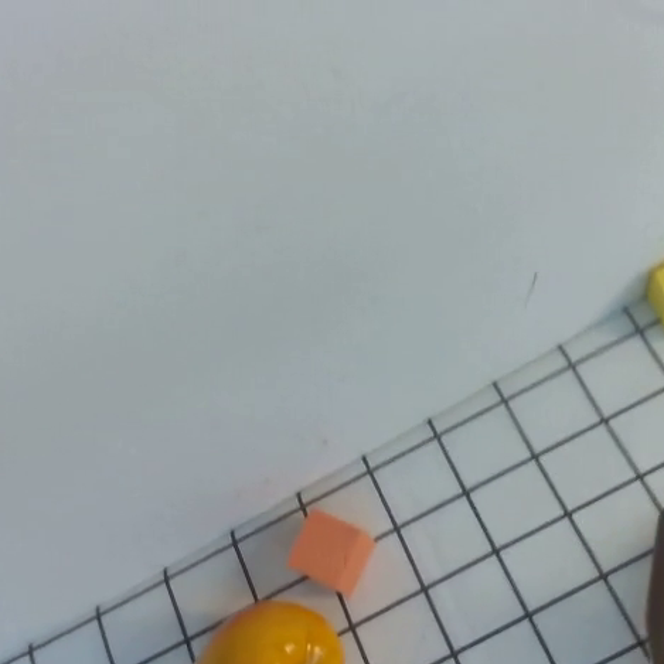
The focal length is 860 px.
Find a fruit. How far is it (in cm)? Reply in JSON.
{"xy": [271, 643], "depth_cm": 46.7}
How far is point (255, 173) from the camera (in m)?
0.308
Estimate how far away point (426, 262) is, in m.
0.408
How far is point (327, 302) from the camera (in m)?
0.395
